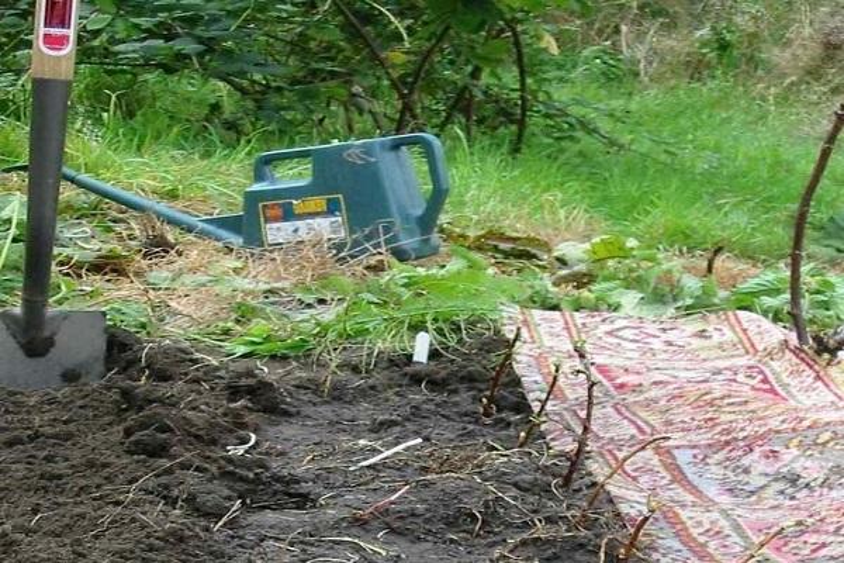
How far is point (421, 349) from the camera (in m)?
3.479
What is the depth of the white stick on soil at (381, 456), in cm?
277.9
